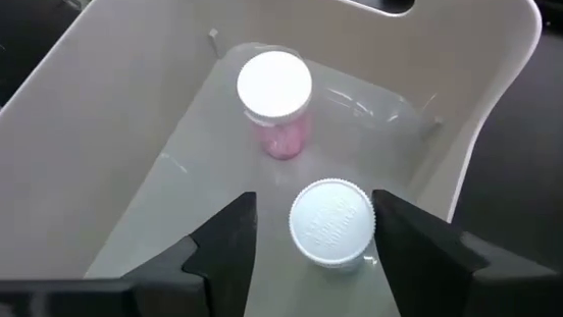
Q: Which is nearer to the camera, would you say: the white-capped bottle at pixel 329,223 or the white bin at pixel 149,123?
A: The white-capped bottle
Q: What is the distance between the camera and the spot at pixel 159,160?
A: 17.4 cm
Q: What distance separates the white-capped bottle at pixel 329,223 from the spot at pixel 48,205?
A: 10.2 cm
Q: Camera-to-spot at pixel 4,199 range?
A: 10.7 cm
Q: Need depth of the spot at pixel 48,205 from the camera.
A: 12.3 cm
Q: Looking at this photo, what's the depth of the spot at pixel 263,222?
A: 16.0 cm
